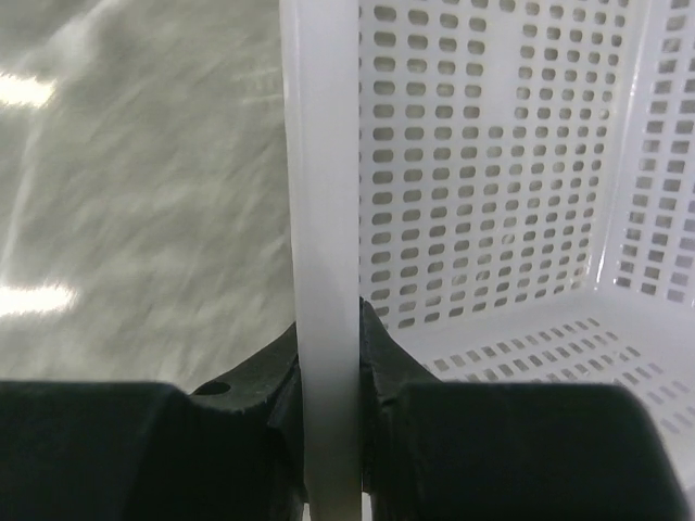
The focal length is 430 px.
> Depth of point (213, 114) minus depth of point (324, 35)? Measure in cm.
10.1cm
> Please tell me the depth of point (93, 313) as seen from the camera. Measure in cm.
17.4cm
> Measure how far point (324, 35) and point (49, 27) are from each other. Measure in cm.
13.1cm
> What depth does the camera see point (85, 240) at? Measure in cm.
16.5cm
